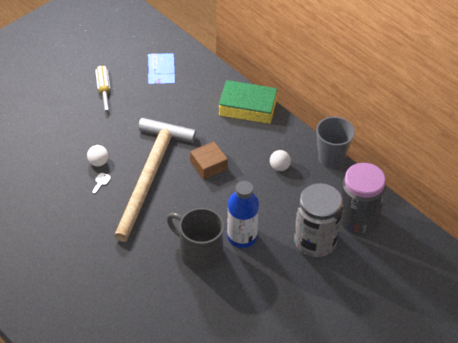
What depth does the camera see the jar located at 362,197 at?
196 cm

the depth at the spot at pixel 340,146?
208 cm

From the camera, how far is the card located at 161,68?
230 cm

